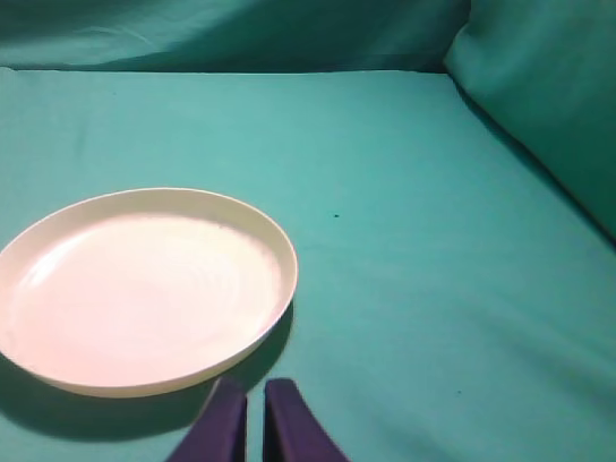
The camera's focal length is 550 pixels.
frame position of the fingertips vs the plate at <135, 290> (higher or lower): Lower
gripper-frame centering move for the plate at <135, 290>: Left 7cm, then down 9cm
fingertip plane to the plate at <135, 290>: 21cm
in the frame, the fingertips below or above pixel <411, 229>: Below
